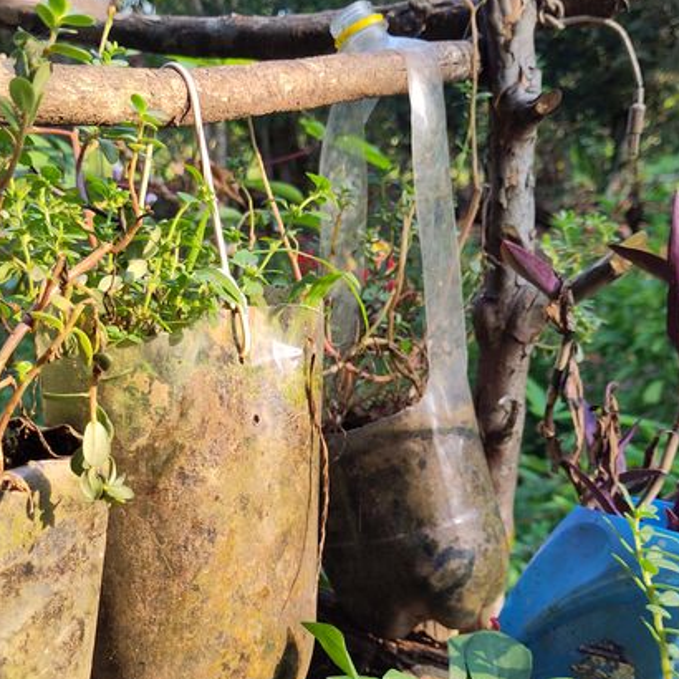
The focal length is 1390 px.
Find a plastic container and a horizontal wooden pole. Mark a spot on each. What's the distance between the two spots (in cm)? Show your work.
Plastic container: at (429, 444), depth ≈ 67.3 cm
Horizontal wooden pole: at (166, 32), depth ≈ 83.7 cm
Offset across the image ≈ 28.7 cm
Depth offset = 83.7 − 67.3 = 16.4 cm
Straight-line distance = √(offset across the image² + depth offset²) = √(28.7² + 16.4²) = 33.1 cm
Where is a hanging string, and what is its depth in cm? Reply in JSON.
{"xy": [216, 209], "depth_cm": 51.7}
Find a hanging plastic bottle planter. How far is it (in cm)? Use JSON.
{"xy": [207, 514], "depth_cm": 52.1}
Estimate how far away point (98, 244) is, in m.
0.53
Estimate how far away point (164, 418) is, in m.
0.51
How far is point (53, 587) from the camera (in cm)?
46.7
